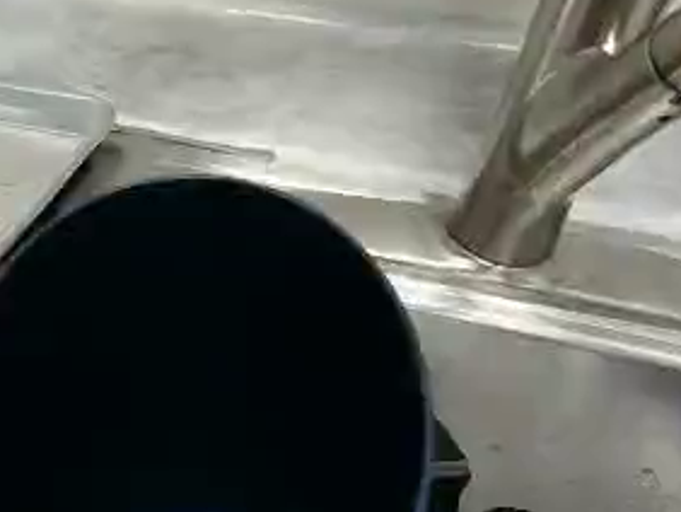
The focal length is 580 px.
distance between point x=83, y=39 and the cup seen at x=179, y=431: 326 millimetres.
deeper of the cup seen at x=179, y=431 and point x=216, y=286: The cup seen at x=179, y=431.
viewer distance to point x=194, y=440: 168 millimetres.
point x=602, y=208/point x=549, y=3 closer to camera: Point x=549, y=3.
point x=353, y=25 observed depth: 373 millimetres.
